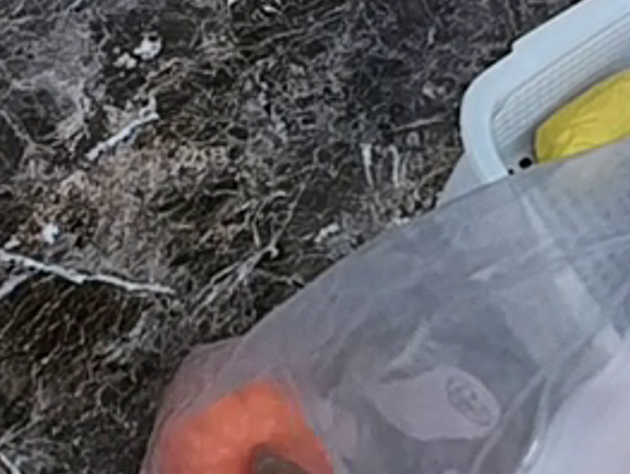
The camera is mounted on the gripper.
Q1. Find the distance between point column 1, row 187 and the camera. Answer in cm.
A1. 35.8 cm

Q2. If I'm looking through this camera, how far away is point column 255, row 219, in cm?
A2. 40.2 cm

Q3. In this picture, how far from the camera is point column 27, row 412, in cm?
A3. 33.3 cm

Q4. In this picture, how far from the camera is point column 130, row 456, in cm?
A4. 34.4 cm

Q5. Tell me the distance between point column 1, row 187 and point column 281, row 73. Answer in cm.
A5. 15.8 cm

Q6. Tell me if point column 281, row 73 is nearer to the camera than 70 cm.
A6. yes

